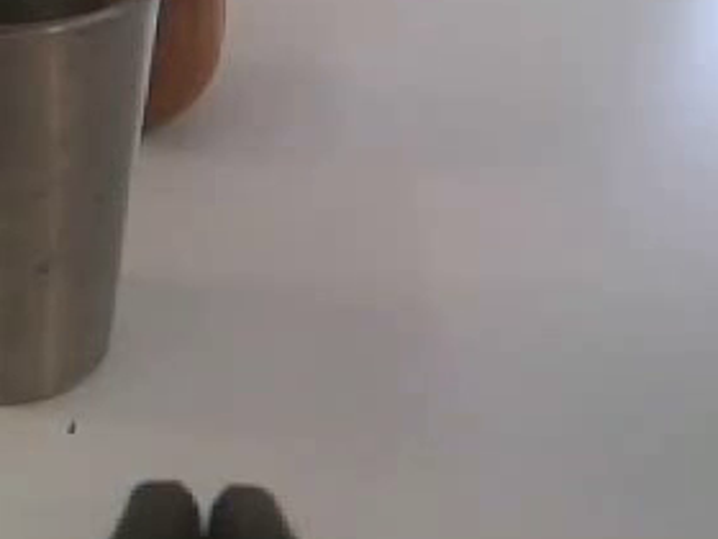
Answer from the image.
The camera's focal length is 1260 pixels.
1. Estimate the camera's range to the surface at (x=673, y=368). A rough figure will do. Spell it out.
thirty-nine centimetres
2. I'm trying to tell which is farther from the camera, the wooden cup at (x=191, y=24) or the surface at (x=562, y=440).
the wooden cup at (x=191, y=24)
3. What's nearer the camera in this picture, the surface at (x=301, y=37) or the surface at (x=88, y=352)?
the surface at (x=88, y=352)
4. What depth would a depth sensor at the camera report for the surface at (x=150, y=340)? A rough figure will do. Spell it out.
thirty-seven centimetres
5. Guess how far the surface at (x=701, y=481) is from the lens. A rough figure will do. Spell it out.
thirty-five centimetres
